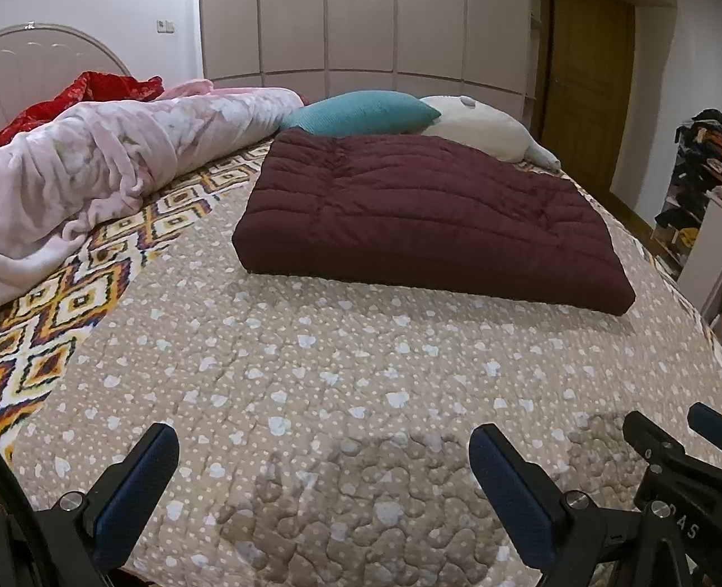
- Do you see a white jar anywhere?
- No.
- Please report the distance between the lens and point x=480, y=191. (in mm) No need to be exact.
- Approx. 392 millimeters.
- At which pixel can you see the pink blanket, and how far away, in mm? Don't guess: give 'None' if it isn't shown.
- x=65, y=187, 417 millimeters
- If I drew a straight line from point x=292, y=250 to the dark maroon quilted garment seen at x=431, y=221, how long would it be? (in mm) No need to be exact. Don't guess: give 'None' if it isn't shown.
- Approx. 148 millimeters.
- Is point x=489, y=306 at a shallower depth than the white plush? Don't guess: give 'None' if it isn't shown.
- Yes.
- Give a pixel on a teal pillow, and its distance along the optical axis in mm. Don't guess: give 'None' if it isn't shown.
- x=367, y=112, 843 millimeters
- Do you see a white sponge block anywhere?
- No.
